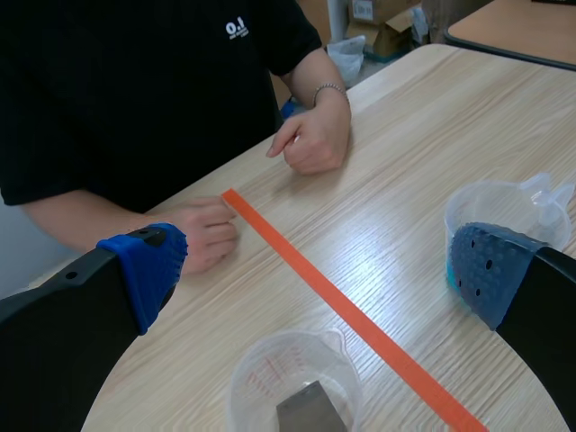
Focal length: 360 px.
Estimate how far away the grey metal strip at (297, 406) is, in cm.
30.9
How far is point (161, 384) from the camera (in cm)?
35.3
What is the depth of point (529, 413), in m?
0.272
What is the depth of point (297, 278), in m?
0.403
